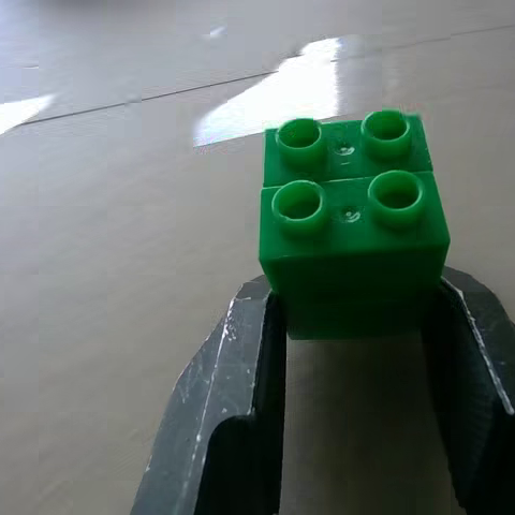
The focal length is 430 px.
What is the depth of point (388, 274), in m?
0.08
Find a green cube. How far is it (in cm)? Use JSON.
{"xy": [354, 235], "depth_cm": 7.7}
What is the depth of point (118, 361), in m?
0.12
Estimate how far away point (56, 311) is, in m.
0.14
